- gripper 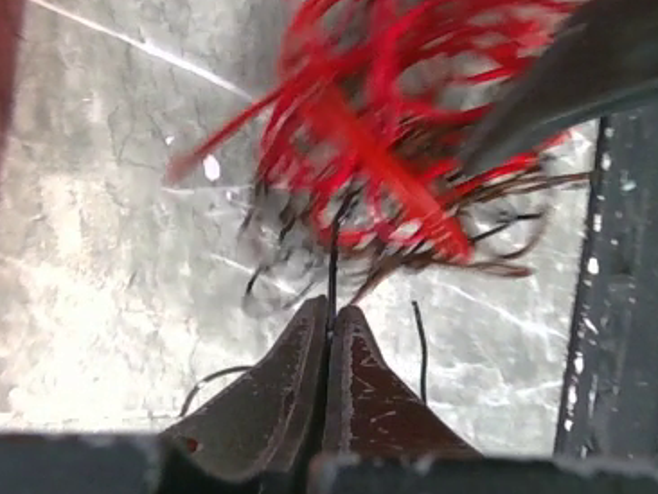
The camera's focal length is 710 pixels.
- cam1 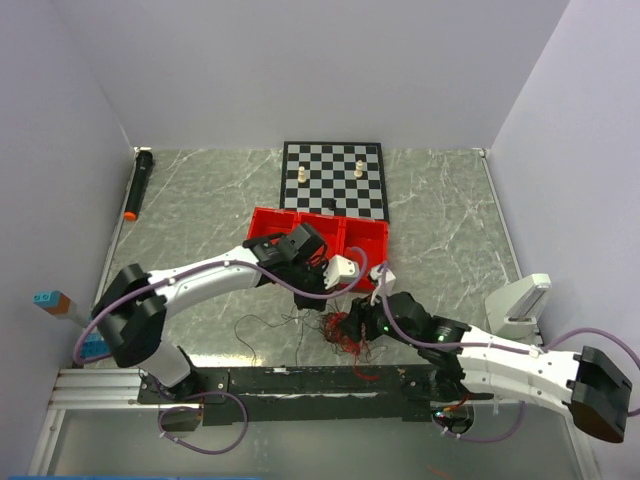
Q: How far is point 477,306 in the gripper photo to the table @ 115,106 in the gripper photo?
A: roughly 13.9 centimeters
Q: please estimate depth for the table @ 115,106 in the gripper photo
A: About 21.8 centimeters.
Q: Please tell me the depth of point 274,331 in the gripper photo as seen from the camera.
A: 24.1 centimeters from the camera.
